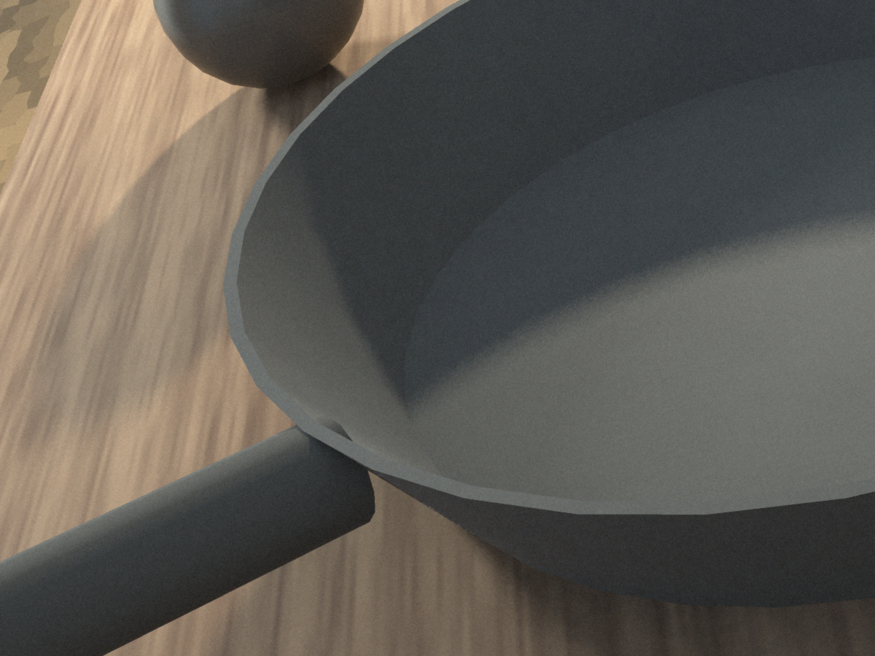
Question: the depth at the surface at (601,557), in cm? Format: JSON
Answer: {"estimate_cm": 29.4}

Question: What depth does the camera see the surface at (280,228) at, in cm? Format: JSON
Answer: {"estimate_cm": 39.0}

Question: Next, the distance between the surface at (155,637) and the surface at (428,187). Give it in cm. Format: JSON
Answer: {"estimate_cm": 13.7}

